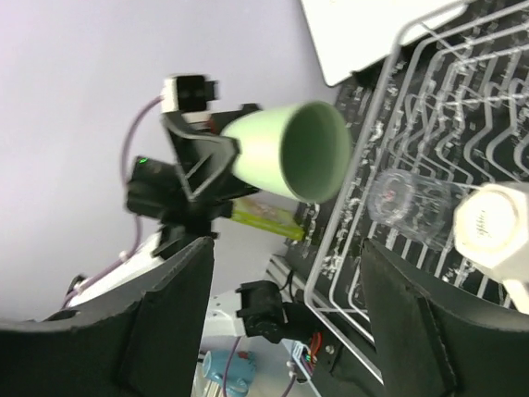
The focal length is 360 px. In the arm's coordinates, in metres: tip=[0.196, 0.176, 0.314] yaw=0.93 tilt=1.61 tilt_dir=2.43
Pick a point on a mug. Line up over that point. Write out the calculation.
Mug: pixel (516, 233)
Where the gripper would land: right of the image
Offset right in the image ~ 0.016 m, after correcting for the viewing angle (in raw pixels, the point is left of the landing spot)
Offset up in the image ~ 0.059 m
Image right, in the arm's axes = (cos(yaw), sin(yaw)) = (cos(0.93), sin(0.93)) = (0.598, 0.802)
Image up, in the arm's axes = (-sin(yaw), cos(yaw)) = (-0.802, 0.598)
Move = offset right * image right + offset up * image up = 0.016 * (0.598, 0.802) + 0.059 * (-0.802, 0.598) = (-0.038, 0.048) m
Target = tip + move = (0.196, 0.176) + (-0.038, 0.048) = (0.158, 0.224) m
Distance to move = sqrt((-0.038)**2 + 0.048**2) = 0.061 m
Lined up before the move (within 0.02 m)? 0.061 >= 0.02, so no
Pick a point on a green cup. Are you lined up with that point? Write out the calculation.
Green cup: pixel (294, 150)
Where the gripper would land: right of the image
Offset right in the image ~ -0.068 m
Offset up in the image ~ 0.168 m
Image right, in the arm's axes = (cos(yaw), sin(yaw)) = (cos(0.93), sin(0.93)) = (0.598, 0.802)
Image up, in the arm's axes = (-sin(yaw), cos(yaw)) = (-0.802, 0.598)
Move = offset right * image right + offset up * image up = -0.068 * (0.598, 0.802) + 0.168 * (-0.802, 0.598) = (-0.175, 0.046) m
Target = tip + move = (0.196, 0.176) + (-0.175, 0.046) = (0.021, 0.222) m
Distance to move = sqrt((-0.175)**2 + 0.046**2) = 0.181 m
Lined up (within 0.02 m)? 0.181 >= 0.02, so no
